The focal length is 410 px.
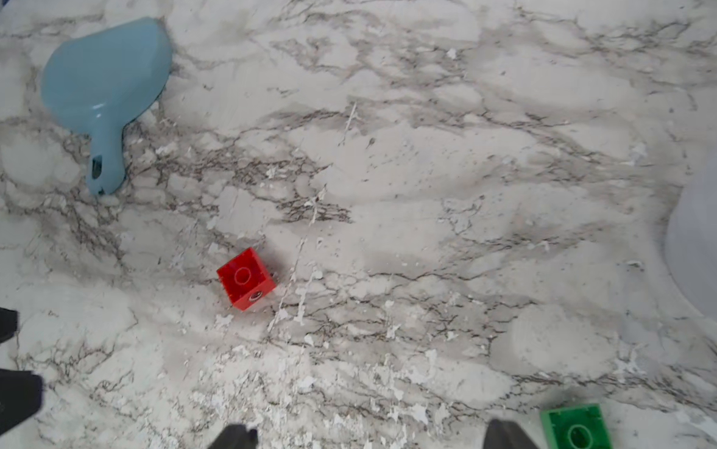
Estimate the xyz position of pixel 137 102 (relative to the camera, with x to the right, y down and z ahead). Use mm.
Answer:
(-225, -116, 417)

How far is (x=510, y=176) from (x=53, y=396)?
399mm

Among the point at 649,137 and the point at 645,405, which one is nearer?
the point at 645,405

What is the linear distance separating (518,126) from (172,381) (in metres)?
0.341

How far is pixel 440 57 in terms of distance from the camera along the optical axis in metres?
0.392

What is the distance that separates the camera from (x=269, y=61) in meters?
0.424

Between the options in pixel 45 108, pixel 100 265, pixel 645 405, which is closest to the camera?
pixel 645 405

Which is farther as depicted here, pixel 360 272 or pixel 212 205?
pixel 212 205

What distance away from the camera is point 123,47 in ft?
1.433

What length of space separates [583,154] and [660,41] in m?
0.134

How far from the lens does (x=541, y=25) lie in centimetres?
38.9

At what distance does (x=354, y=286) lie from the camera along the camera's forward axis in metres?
0.321

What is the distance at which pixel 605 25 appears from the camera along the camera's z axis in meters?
0.378

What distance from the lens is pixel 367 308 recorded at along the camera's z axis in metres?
0.313

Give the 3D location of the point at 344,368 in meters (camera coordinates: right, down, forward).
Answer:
(-0.010, 0.097, 0.299)

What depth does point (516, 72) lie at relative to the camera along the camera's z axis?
0.373 meters

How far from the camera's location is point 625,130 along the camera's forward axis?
0.336 meters

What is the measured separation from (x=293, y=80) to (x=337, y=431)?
299 mm

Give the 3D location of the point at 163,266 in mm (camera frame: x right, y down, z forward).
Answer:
(-167, 34, 353)

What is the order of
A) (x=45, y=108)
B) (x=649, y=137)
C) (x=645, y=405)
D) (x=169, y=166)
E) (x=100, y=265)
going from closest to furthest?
(x=645, y=405) → (x=649, y=137) → (x=100, y=265) → (x=169, y=166) → (x=45, y=108)

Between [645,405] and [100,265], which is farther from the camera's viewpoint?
[100,265]

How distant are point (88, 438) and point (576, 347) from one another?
0.359m

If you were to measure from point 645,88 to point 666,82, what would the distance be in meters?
0.018
